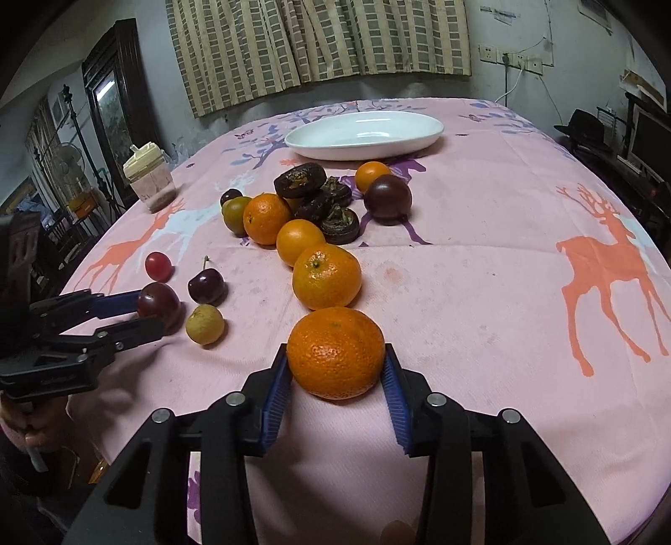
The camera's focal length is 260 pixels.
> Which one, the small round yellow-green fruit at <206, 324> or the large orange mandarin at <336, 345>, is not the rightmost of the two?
the small round yellow-green fruit
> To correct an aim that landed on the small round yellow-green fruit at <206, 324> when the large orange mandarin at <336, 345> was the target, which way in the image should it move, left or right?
right
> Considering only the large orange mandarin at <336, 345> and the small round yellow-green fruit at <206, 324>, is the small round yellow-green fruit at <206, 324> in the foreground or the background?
the background
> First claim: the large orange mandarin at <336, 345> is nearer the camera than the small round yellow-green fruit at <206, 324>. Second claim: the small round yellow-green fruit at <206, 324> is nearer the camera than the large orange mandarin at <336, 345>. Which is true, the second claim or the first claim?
the first claim
